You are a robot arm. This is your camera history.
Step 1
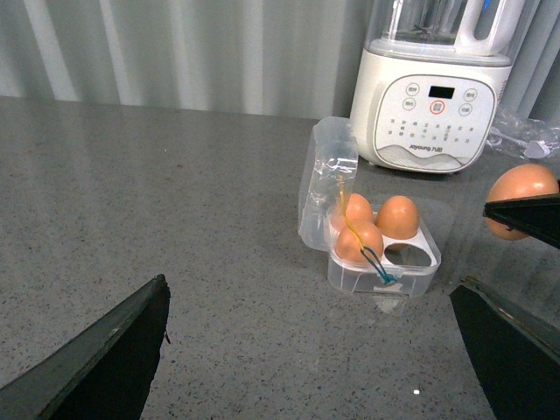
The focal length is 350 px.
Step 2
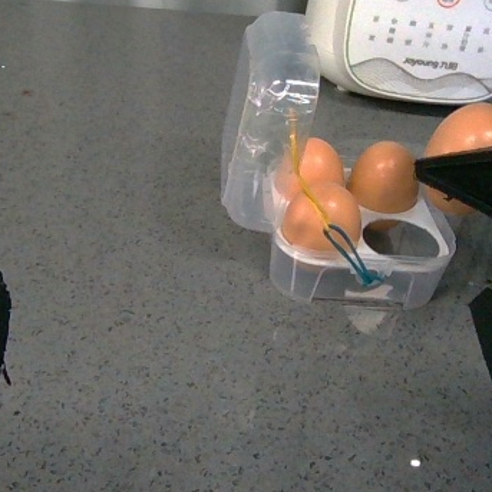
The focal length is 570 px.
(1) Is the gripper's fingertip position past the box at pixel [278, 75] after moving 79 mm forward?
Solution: Nope
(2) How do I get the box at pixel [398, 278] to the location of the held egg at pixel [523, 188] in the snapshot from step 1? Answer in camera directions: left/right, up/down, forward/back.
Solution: Right 65 mm, then up 73 mm, then back 63 mm
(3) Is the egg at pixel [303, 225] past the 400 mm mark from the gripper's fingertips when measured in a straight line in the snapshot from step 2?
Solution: Nope
